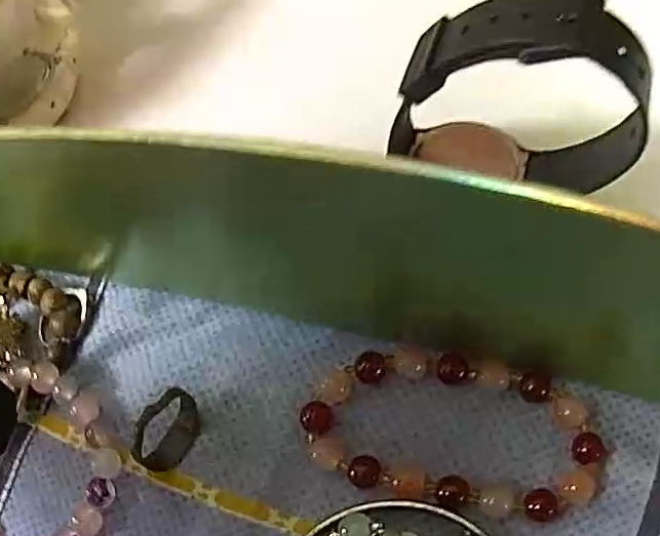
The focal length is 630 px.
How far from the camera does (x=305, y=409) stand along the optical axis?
0.131 m

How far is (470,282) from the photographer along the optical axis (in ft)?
0.333

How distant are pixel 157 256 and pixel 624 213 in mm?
94

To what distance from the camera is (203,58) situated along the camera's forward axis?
0.622 ft

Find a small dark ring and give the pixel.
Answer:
(164, 426)

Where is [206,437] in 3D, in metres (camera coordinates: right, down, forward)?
(-0.028, 0.036, 0.136)

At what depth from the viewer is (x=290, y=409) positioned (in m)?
0.135

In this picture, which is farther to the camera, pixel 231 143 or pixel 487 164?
pixel 487 164

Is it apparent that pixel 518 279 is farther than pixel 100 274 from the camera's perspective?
No

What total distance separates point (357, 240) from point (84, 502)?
8.9 centimetres

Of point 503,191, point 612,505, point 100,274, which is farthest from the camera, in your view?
point 100,274

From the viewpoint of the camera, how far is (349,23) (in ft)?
0.611

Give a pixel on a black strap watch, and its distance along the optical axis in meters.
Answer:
[529, 85], 0.165 meters

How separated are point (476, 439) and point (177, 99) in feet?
0.427

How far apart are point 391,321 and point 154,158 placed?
0.192 ft

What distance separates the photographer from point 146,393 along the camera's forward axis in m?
0.143

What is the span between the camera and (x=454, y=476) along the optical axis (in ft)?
0.393

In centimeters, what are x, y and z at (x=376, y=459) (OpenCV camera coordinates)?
(0.9, 3.9, 12.5)

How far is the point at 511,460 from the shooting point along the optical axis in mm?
121

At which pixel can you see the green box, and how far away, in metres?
(364, 243), 0.101 metres
